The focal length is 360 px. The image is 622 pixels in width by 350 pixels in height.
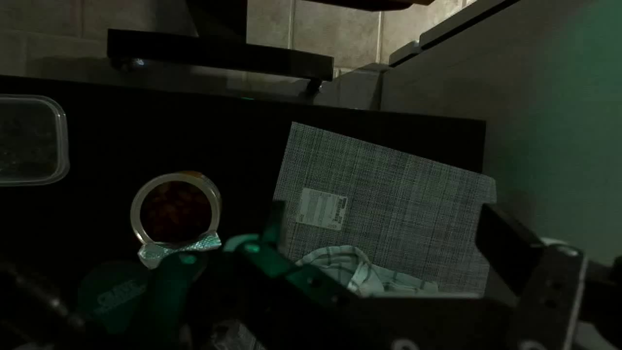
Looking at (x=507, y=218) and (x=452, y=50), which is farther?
(x=452, y=50)

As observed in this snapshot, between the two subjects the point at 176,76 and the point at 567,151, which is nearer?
the point at 567,151

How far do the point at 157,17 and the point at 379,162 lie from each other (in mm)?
937

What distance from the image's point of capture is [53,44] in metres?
1.014

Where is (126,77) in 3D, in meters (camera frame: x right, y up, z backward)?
(-0.550, 0.294, -1.053)

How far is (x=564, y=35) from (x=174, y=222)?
52.1cm

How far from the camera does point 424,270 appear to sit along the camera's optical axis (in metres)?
0.476

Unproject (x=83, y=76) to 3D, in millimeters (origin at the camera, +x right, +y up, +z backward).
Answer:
(-663, 291, -1032)

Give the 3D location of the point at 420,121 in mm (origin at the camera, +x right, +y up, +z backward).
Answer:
(144, 74, -478)

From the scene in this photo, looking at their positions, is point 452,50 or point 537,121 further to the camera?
point 452,50

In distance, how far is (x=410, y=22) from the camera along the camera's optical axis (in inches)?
49.74

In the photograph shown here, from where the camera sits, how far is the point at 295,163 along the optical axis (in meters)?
0.435

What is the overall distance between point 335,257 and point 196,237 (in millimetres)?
170

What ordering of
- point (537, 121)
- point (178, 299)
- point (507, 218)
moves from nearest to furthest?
point (178, 299)
point (507, 218)
point (537, 121)

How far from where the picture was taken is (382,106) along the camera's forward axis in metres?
1.137

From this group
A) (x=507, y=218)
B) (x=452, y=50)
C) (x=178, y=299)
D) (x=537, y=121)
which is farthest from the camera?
(x=452, y=50)

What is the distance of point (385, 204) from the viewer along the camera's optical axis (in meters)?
0.461

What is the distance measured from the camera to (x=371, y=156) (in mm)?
451

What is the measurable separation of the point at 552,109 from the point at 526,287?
465 millimetres

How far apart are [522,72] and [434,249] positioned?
0.290 metres

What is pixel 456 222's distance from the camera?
1.569 feet

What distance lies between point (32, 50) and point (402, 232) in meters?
1.137

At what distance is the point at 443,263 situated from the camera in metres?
0.480
